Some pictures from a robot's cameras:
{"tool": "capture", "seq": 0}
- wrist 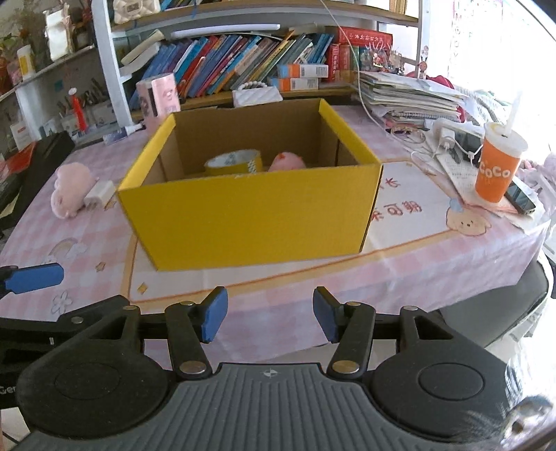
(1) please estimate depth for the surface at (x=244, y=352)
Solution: 12.2 in
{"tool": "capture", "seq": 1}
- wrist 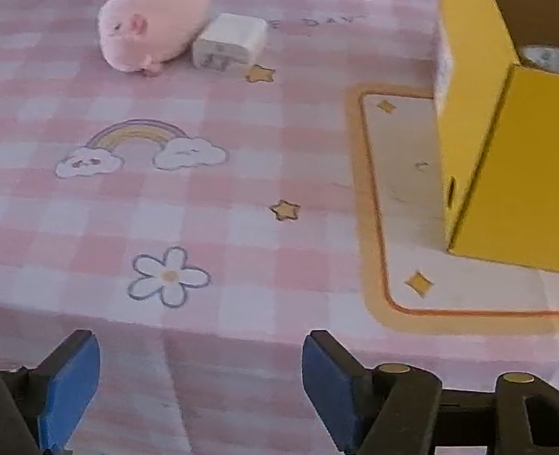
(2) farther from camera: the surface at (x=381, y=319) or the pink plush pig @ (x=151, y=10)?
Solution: The pink plush pig @ (x=151, y=10)
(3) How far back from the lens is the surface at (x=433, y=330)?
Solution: 10.6 in
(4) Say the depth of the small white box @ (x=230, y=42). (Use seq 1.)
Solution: 15.4 in
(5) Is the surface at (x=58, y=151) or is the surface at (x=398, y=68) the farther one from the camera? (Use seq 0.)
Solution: The surface at (x=398, y=68)
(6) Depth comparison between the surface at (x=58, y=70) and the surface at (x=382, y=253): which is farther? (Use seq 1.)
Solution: The surface at (x=58, y=70)
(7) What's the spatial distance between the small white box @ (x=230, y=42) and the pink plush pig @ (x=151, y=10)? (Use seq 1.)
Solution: 2.4 in
